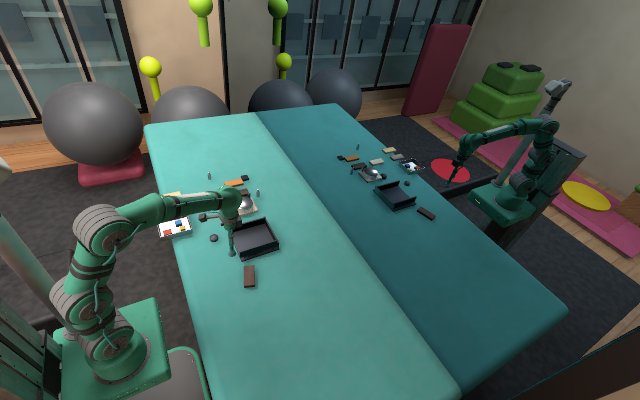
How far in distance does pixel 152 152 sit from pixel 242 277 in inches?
46.01

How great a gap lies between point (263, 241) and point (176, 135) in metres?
1.17

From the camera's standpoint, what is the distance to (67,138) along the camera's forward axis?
91.46 inches

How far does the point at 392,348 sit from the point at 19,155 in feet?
12.20

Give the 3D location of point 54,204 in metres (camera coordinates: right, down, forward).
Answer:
(-2.197, 0.037, 2.539)

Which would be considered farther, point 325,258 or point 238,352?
point 325,258

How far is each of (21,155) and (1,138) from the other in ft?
0.93

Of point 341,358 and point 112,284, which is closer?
point 341,358

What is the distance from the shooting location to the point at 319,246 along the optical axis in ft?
5.33

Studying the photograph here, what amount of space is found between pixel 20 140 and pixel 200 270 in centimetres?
305.5

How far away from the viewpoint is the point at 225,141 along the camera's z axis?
222.2 cm

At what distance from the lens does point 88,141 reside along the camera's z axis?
2.36 meters

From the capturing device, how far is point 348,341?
127.5 centimetres

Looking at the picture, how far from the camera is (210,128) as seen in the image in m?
2.32

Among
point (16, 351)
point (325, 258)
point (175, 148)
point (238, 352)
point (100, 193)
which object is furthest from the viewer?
point (100, 193)

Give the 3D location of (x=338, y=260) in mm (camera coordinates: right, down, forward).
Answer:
(95, 311, 1576)

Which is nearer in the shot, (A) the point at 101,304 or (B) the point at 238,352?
(A) the point at 101,304

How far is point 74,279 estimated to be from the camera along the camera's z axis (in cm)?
73.1

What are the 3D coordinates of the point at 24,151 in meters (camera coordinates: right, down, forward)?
(-2.867, -0.470, 2.977)

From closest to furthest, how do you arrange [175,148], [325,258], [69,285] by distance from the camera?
[69,285]
[325,258]
[175,148]

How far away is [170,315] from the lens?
200.3 cm

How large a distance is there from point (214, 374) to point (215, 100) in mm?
2226

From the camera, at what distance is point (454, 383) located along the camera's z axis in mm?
1211
